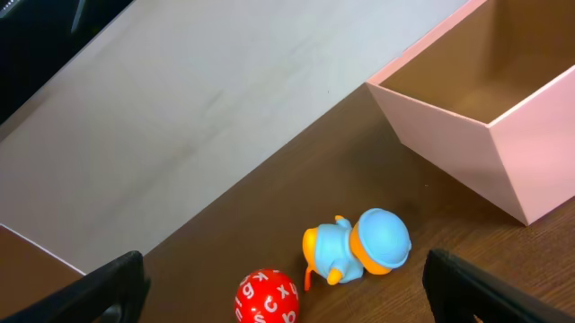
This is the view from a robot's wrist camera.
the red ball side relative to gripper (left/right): Left.
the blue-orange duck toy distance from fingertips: 0.20 m.
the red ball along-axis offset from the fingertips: 0.11 m.
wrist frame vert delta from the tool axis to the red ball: 0.16 m down.
